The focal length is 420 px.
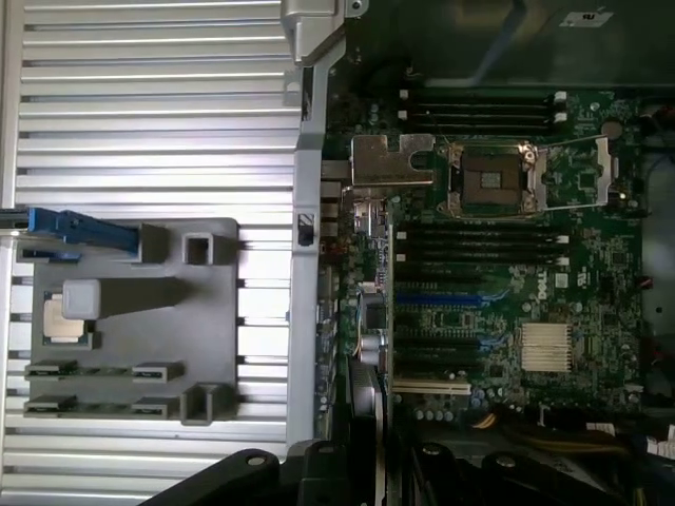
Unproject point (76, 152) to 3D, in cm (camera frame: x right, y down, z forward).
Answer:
(-27.8, -11.3, 44.0)

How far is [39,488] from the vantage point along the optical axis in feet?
1.41

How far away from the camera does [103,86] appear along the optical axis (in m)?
0.44

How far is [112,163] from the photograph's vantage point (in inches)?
17.18

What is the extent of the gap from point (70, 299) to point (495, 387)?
360 mm

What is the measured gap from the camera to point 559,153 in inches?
15.59

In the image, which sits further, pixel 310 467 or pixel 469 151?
pixel 469 151

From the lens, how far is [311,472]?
92mm

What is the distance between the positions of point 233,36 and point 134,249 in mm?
244

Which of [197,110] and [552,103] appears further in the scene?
[197,110]

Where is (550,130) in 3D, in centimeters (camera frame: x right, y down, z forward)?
(20.5, -12.3, 39.6)

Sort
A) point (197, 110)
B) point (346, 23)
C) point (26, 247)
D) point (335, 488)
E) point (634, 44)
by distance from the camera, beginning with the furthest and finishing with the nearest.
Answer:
point (197, 110) > point (26, 247) > point (634, 44) > point (346, 23) > point (335, 488)

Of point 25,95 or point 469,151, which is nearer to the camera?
point 469,151

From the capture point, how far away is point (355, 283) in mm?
403

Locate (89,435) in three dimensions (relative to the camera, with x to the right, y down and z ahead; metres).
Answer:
(-0.257, 0.185, 0.427)

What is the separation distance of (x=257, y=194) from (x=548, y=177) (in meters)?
0.29

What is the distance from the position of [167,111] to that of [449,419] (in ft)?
1.38

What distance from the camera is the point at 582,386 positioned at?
1.262 ft

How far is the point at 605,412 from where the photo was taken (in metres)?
0.37

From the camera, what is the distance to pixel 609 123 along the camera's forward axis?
39.0 cm

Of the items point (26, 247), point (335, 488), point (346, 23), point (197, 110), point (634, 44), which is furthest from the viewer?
point (197, 110)

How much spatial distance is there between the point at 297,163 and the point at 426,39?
16.7 cm

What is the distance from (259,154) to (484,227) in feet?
0.77
